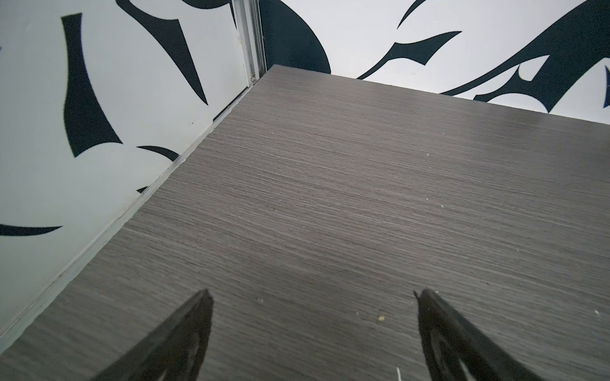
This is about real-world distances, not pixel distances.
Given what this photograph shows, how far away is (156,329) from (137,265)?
0.465 ft

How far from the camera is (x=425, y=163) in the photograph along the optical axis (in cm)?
26.0

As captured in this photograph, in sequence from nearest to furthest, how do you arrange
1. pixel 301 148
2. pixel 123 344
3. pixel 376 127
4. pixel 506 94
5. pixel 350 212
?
pixel 123 344
pixel 350 212
pixel 301 148
pixel 376 127
pixel 506 94

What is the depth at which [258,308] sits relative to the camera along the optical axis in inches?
6.13

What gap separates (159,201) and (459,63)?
18.68 inches

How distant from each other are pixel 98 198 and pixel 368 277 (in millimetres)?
291

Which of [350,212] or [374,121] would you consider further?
[374,121]

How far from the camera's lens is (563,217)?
0.702 ft

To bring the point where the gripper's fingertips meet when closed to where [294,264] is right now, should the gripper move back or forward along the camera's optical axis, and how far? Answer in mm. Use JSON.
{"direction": "forward", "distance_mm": 83}

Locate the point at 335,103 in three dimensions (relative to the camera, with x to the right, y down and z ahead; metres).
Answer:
(0.037, -0.119, 0.346)

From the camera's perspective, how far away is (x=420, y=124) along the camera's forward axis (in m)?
0.314

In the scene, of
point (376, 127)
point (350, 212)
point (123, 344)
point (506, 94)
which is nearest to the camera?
point (123, 344)

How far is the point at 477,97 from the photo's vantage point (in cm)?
38.3

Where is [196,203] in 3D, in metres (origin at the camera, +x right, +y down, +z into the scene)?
(-0.118, 0.020, 0.215)

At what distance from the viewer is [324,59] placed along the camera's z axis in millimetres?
417

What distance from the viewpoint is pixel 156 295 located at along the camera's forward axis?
16.0cm

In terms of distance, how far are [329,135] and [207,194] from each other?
168 millimetres

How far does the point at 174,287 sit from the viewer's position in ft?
0.538

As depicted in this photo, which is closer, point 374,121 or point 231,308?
point 231,308

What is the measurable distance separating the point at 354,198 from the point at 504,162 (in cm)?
20.2

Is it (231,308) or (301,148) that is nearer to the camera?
(231,308)

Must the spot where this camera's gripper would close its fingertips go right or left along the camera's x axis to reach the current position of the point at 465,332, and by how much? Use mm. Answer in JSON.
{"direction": "right", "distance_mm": 50}

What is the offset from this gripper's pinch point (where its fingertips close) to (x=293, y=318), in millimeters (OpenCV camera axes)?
(-13, 40, 58)

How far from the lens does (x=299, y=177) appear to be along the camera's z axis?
0.241 metres

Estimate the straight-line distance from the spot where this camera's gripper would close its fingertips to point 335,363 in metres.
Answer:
0.074

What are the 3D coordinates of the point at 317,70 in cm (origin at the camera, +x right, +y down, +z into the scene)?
(1.1, -21.3, 43.3)

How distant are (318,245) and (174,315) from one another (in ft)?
0.414
